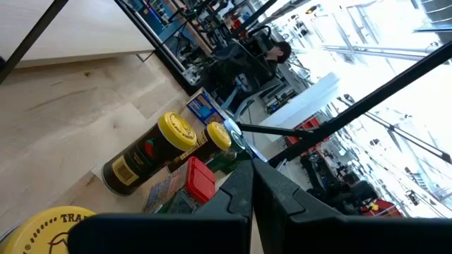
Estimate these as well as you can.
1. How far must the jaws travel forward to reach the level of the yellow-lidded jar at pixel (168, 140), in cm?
12.7 cm
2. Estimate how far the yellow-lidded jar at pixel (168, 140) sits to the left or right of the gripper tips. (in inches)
Left by 2.9 in
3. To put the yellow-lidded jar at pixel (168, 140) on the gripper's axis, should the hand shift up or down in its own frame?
Down
